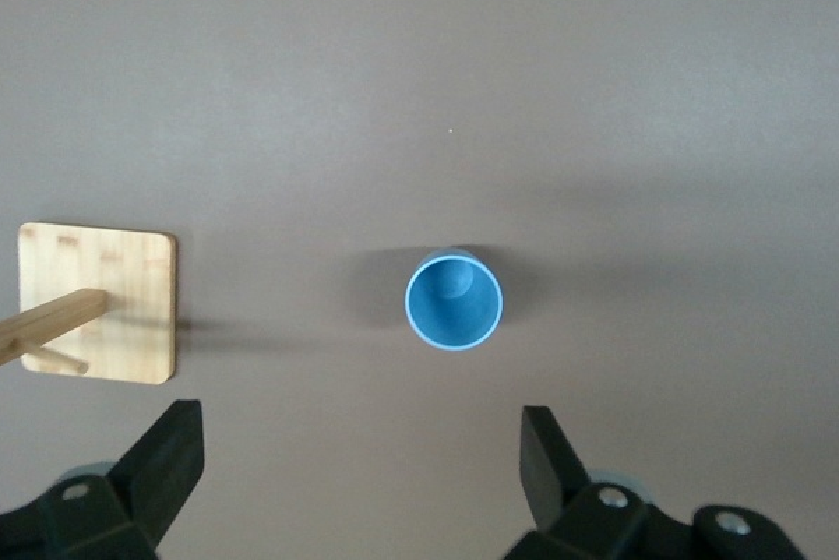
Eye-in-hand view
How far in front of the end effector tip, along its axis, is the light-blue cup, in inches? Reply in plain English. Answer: That'd be 14.9 inches.
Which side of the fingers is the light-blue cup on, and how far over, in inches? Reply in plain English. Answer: Maybe 2.6 inches right.
